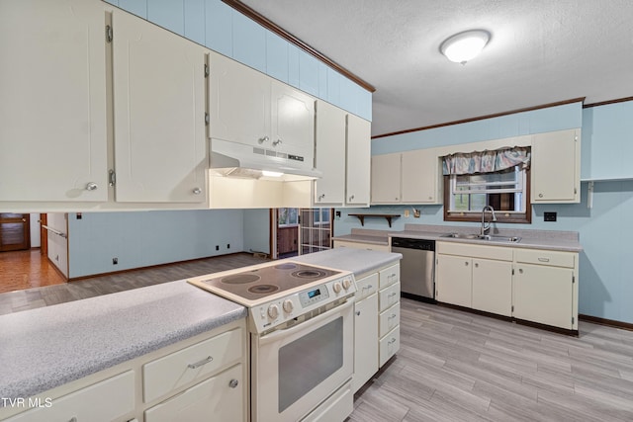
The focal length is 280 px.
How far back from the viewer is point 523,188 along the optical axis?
3.58 meters

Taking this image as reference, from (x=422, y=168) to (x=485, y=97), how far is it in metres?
1.24

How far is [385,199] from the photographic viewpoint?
446cm

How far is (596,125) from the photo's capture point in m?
3.25

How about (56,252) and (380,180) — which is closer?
(380,180)

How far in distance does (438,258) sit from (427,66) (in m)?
2.34

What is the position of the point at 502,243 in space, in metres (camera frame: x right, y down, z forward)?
(2.12, 0.37, 3.19)

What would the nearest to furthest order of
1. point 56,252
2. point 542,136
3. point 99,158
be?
point 99,158
point 542,136
point 56,252

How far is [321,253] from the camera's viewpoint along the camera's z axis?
2.58m

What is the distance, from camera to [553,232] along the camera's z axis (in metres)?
3.38

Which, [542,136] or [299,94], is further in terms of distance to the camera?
[542,136]

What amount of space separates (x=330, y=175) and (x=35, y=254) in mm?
8749

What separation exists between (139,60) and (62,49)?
10.4 inches

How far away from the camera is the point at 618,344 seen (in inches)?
108

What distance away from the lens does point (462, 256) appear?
11.4ft

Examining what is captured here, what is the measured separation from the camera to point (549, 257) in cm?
296

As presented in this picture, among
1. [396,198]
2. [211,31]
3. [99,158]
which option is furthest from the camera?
[396,198]

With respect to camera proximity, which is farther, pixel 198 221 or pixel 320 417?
pixel 198 221

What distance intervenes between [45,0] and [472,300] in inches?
166

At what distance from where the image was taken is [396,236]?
399 centimetres

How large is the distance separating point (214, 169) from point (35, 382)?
1077 mm

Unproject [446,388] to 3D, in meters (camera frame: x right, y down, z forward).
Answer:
(0.99, 1.35, 2.12)

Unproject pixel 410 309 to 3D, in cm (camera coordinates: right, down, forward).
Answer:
(122, 128, 362)
